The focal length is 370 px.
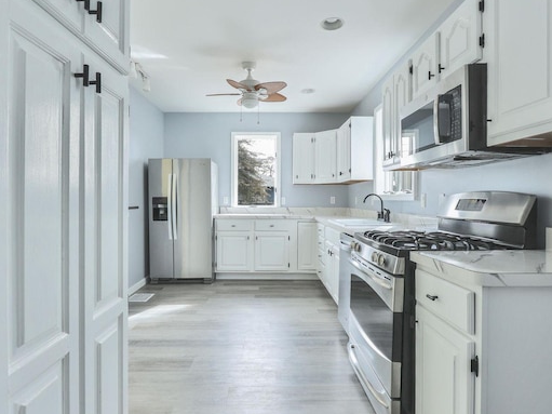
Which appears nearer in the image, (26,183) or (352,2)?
(26,183)

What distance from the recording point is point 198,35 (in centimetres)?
310

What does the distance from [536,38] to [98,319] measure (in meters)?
1.80

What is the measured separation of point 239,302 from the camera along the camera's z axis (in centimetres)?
405

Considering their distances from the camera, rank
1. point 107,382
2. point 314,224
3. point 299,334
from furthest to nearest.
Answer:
point 314,224, point 299,334, point 107,382

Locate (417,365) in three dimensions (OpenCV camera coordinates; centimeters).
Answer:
(62, 70, 160)

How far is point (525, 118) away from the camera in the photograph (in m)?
1.43

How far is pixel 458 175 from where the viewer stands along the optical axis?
2468 millimetres

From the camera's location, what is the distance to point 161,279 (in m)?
5.05

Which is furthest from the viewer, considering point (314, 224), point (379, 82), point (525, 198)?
point (314, 224)

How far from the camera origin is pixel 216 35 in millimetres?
3093

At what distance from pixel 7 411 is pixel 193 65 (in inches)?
141

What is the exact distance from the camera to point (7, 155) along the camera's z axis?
0.72 m

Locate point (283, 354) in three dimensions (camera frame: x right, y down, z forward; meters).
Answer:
(0.05, 1.07, 2.65)

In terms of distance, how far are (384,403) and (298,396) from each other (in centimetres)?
53

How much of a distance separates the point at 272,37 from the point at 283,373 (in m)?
2.63

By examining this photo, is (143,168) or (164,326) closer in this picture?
(164,326)

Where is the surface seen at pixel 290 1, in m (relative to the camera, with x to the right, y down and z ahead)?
(0.10, -1.43, 2.59)

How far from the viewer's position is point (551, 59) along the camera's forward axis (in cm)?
129

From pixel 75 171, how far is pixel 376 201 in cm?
364

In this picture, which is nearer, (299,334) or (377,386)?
(377,386)

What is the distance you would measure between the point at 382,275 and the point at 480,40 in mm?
1187

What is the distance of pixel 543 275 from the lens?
116 cm
